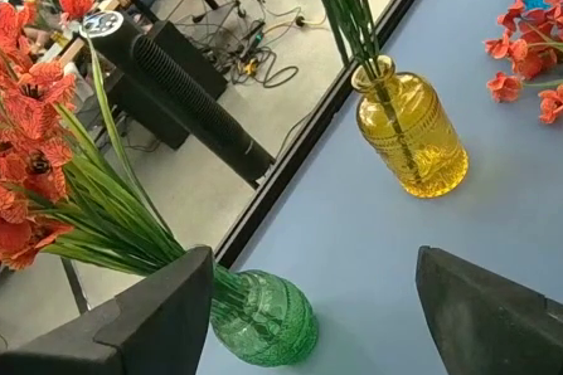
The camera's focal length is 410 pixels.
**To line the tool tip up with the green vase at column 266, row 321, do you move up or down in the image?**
In the picture, down.

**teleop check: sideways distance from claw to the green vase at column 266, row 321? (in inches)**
Looks like 0.8 inches left.

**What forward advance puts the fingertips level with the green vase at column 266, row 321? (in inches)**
Still 6.2 inches.

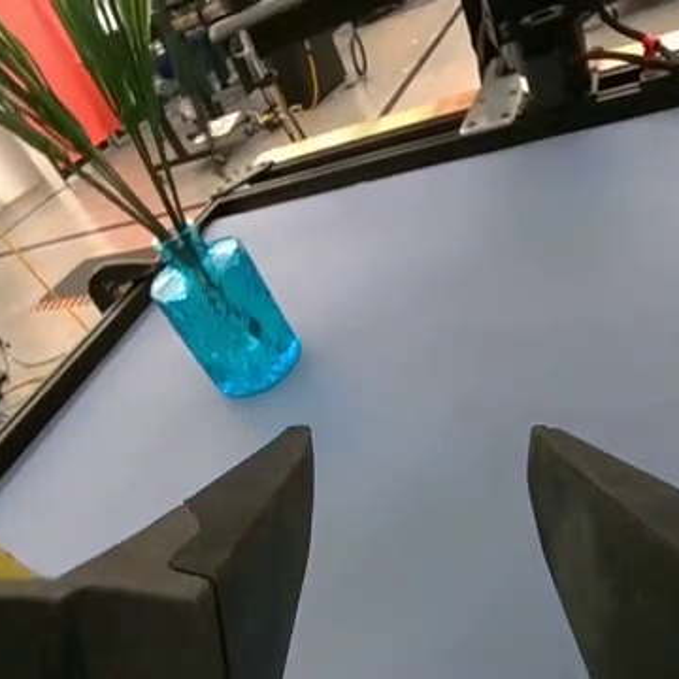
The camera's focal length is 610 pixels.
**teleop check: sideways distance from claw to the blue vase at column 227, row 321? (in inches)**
Looks like 3.7 inches left.

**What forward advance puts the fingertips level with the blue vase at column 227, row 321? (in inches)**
Still 9.9 inches.

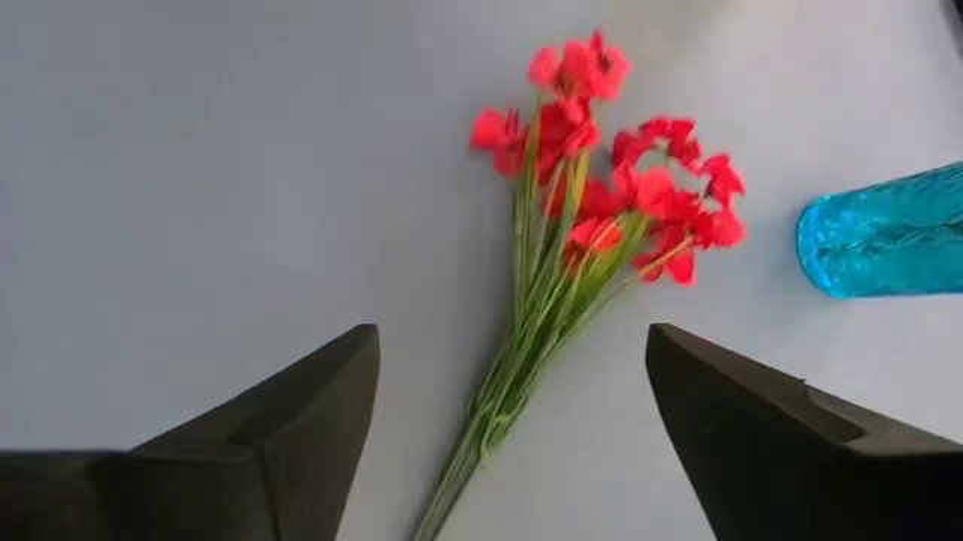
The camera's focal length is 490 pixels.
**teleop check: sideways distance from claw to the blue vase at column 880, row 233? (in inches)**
Looks like 7.6 inches right.

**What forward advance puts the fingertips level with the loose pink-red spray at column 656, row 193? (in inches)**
Still 4.7 inches.

